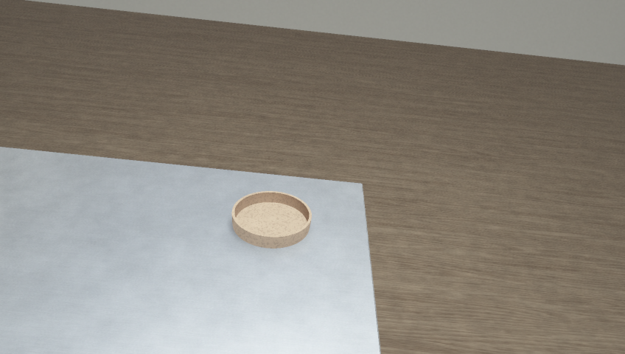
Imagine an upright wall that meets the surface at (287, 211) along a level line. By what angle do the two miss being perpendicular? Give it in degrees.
0
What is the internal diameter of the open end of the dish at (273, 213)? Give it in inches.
4.5
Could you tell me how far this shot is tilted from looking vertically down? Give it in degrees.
60
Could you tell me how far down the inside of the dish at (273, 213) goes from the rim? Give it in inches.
0.7
